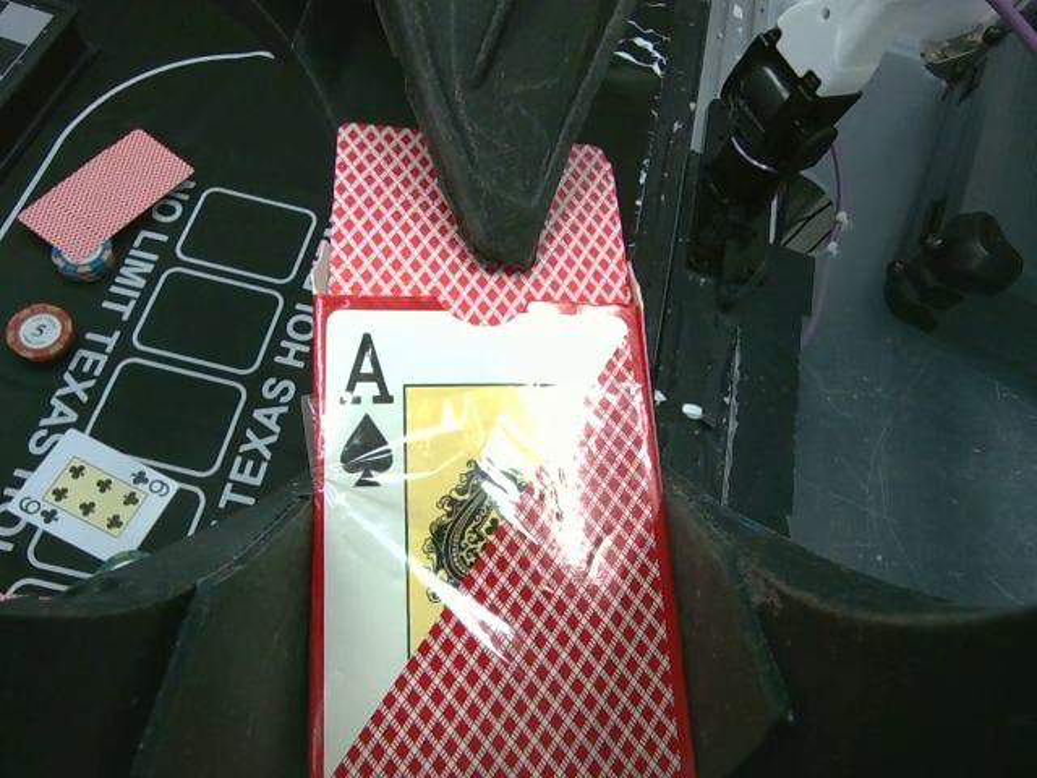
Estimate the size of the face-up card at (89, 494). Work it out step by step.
True size ≈ 8.8 cm
Opposite edges: (38, 467), (151, 527)
Size in the image = √((151 - 38)² + (527 - 467)²) = 128 px
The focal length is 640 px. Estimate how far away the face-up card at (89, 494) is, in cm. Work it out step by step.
Depth = focal length × true size / size in the image = 640 × 8.8 / 128 = 44.0 cm
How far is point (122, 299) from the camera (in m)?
0.470
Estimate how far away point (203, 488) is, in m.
0.429
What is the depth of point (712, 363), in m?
0.520
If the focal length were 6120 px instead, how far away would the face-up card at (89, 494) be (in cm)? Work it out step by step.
Depth = focal length × true size / size in the image = 6120 × 8.8 / 128 = 420.8 cm
